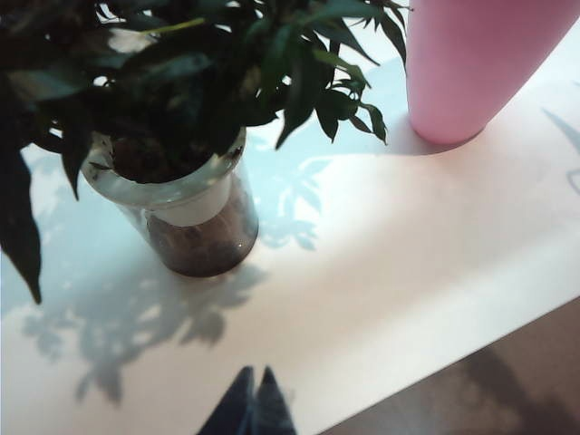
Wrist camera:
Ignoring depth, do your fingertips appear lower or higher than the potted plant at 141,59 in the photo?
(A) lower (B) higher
(A) lower
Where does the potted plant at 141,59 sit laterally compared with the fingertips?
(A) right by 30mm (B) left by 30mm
(B) left by 30mm
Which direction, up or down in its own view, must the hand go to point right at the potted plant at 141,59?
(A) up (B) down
(A) up
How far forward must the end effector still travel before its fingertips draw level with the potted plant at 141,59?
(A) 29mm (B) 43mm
(B) 43mm
